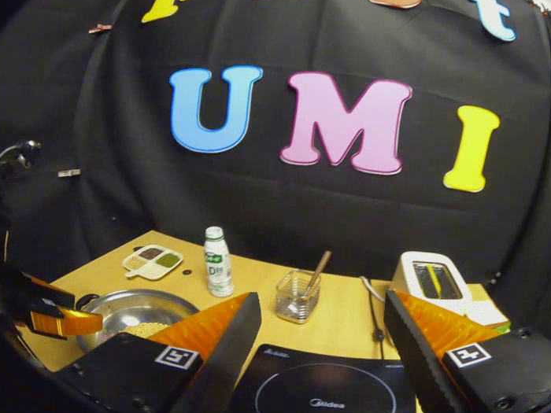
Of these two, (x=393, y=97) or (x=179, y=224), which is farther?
(x=179, y=224)

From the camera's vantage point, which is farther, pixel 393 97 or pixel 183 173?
pixel 183 173

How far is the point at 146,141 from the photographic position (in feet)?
2.638

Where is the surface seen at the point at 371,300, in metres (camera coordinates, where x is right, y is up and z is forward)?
(0.234, -0.282, 0.574)

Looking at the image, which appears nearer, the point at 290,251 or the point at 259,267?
the point at 259,267

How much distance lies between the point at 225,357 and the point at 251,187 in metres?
0.751

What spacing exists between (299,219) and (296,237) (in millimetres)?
76

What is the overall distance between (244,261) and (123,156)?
62.5 centimetres

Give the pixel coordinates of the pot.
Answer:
[131, 311]

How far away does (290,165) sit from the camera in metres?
0.769

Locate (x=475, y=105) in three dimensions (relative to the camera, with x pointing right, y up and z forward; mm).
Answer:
(619, 359, 550)

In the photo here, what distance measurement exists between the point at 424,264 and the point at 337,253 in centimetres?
37.4

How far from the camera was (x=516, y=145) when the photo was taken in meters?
0.543

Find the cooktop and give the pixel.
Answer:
(326, 403)

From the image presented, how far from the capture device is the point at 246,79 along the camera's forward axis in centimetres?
71.2

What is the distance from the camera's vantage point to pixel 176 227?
0.922 metres

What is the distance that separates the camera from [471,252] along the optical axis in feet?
2.302

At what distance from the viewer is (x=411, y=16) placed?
51.2 centimetres

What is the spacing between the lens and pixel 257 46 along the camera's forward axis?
67.3 cm
